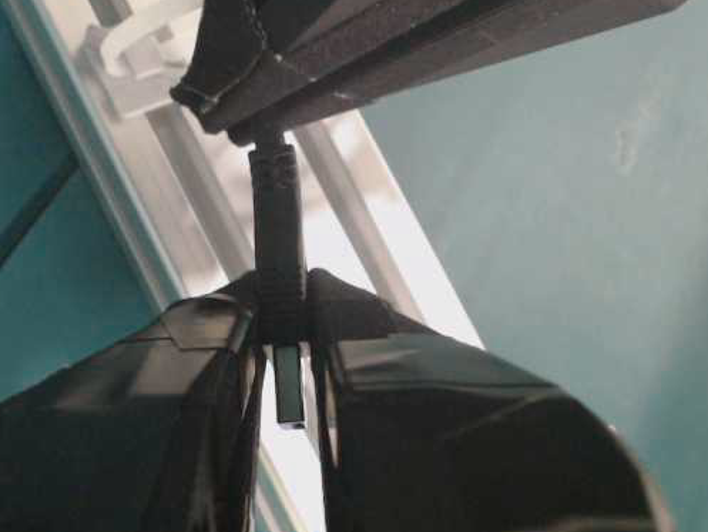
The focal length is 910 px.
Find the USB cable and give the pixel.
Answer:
(278, 234)

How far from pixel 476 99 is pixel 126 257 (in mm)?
110

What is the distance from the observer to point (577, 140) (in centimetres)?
26.7

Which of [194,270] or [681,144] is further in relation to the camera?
[681,144]

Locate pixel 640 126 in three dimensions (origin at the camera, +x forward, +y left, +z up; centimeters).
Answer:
(27.7, -8.6, 4.2)

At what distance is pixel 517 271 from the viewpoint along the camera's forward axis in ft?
0.816

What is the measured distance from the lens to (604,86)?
0.276 meters

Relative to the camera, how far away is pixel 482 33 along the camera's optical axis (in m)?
0.121

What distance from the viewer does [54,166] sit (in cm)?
21.1

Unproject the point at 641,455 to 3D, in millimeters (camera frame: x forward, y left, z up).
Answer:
(248, -77, -51)

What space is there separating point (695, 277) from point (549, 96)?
0.223ft

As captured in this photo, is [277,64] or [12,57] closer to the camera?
[277,64]

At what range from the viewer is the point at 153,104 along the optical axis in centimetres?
18.7

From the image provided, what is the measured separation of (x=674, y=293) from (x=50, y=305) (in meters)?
0.173

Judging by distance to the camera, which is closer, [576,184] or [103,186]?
[103,186]

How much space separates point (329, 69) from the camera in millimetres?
128

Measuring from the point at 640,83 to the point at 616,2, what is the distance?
0.572 feet

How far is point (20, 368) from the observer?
0.639ft
